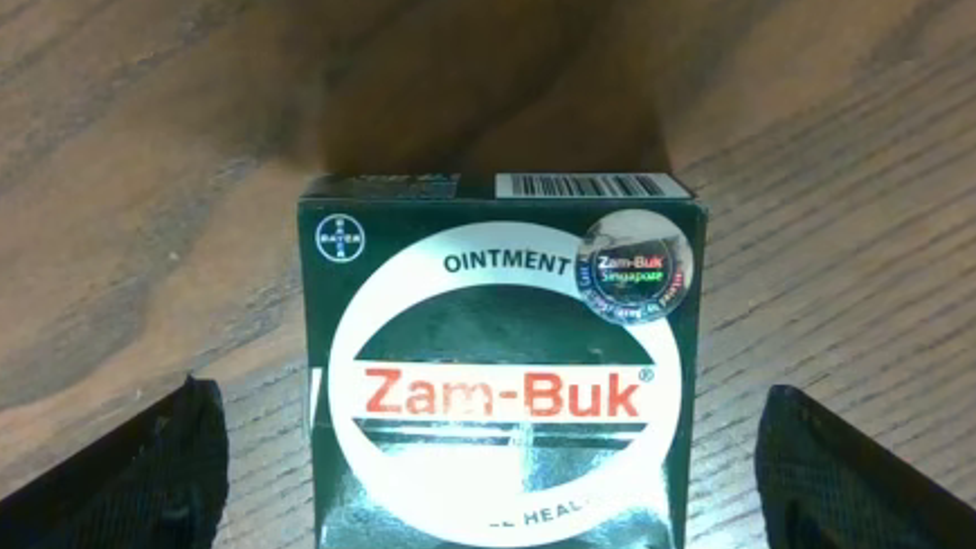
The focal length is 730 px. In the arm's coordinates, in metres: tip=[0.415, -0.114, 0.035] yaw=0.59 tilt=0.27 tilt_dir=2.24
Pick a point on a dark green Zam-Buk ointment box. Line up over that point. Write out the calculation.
Dark green Zam-Buk ointment box: pixel (504, 286)
Spot straight below the gripper: (492, 379)
Error right in the picture ≈ 0.002 m
Error up in the picture ≈ 0.016 m
Picture right, in the arm's axes = (cos(yaw), sin(yaw)) = (cos(0.59), sin(0.59)) = (0.831, 0.556)
Picture up, in the arm's axes = (-sin(yaw), cos(yaw)) = (-0.556, 0.831)
Move = error right × picture right + error up × picture up = 0.002 × (0.831, 0.556) + 0.016 × (-0.556, 0.831) = (-0.007, 0.014) m
Goal = tip + move = (0.415, -0.114) + (-0.007, 0.014) = (0.408, -0.100) m
Distance to move = √((-0.007)² + 0.014²) = 0.016 m
Lined up before moving (within 0.02 m)? 0.016 < 0.02, so yes
